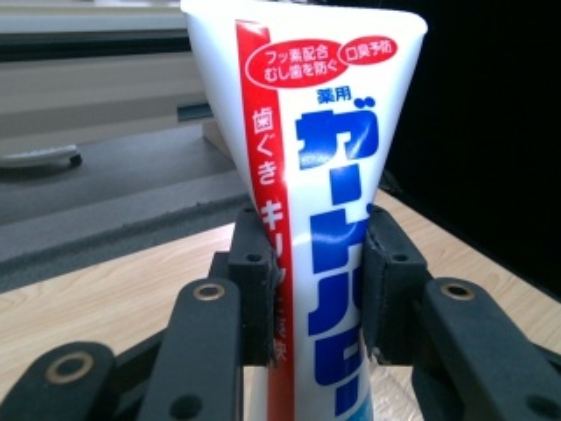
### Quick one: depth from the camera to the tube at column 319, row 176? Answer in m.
0.09

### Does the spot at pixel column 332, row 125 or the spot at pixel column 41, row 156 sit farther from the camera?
spot at pixel column 41, row 156

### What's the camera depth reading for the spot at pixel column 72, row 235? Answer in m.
1.33

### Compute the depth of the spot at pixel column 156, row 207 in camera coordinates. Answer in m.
1.52

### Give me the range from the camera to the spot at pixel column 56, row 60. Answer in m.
1.09

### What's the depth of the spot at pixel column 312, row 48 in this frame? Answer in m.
0.08

